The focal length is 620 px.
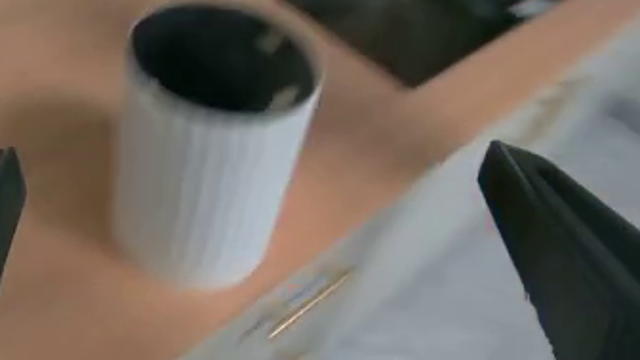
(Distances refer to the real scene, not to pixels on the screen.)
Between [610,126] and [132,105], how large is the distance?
1975mm

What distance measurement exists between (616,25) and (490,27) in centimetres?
26.2

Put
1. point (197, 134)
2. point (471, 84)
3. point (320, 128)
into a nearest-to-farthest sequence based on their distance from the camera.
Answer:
point (197, 134)
point (320, 128)
point (471, 84)

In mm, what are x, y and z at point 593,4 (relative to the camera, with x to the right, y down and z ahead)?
(451, -294, 1128)

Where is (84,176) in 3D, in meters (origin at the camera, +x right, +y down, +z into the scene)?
(-0.223, -0.004, 0.557)

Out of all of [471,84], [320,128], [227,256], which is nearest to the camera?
[227,256]

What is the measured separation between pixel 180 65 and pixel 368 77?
0.376 m

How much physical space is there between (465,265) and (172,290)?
130.2cm

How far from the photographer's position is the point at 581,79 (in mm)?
1091

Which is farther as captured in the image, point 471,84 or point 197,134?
point 471,84

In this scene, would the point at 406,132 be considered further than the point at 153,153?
Yes

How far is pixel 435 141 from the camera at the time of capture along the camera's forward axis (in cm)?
75.4

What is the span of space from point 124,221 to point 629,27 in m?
0.980

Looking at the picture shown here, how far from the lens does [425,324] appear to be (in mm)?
1545

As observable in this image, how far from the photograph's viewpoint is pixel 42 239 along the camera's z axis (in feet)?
1.636

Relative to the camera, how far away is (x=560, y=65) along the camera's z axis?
3.164 ft

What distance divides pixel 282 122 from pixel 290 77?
8.6 cm

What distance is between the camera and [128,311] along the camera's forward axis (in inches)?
18.94

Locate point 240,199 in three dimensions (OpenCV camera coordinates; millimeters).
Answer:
(-55, 13, 421)

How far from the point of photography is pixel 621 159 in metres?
2.092

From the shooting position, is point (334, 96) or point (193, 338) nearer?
point (193, 338)

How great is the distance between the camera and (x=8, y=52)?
63.9 centimetres

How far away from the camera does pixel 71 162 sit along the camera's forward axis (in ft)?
1.845
